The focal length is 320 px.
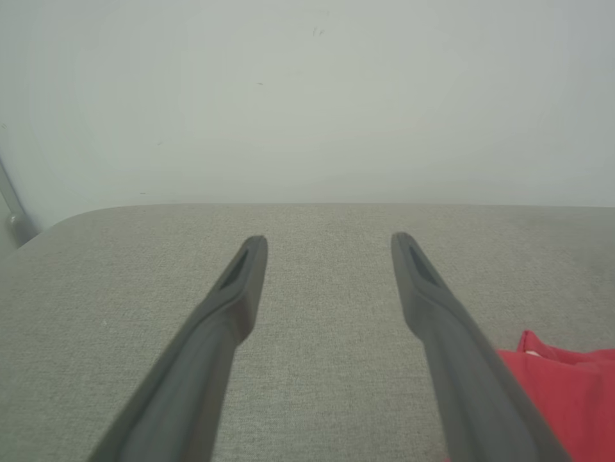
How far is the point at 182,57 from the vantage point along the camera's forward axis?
1.889ft

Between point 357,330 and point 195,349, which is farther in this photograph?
point 357,330

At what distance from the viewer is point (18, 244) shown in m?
0.755

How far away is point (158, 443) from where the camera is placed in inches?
2.16

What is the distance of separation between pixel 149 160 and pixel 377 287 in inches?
22.80

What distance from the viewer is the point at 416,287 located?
0.078 metres

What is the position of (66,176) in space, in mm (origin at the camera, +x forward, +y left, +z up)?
(712, 516, 118)

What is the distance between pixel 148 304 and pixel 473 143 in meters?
0.651

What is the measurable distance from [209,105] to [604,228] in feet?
2.343

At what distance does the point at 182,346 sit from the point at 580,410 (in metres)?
0.226

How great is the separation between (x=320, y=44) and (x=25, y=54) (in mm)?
534

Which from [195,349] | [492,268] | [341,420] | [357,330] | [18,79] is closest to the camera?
[195,349]

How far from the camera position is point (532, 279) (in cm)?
32.2

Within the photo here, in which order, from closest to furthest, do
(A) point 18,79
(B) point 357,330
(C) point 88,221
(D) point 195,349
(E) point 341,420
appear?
(D) point 195,349
(E) point 341,420
(B) point 357,330
(C) point 88,221
(A) point 18,79

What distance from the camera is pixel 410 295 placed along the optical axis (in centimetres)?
8.1

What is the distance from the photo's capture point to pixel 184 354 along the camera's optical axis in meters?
0.067

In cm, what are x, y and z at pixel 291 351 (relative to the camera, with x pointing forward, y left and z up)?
(26.3, 1.3, -9.9)

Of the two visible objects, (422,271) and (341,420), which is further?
(341,420)

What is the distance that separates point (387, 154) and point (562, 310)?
45.1cm

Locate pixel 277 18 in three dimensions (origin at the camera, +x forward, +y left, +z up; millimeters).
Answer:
(535, 54, 368)

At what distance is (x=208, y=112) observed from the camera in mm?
627

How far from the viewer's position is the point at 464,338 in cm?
6.4

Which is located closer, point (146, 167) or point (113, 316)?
point (113, 316)
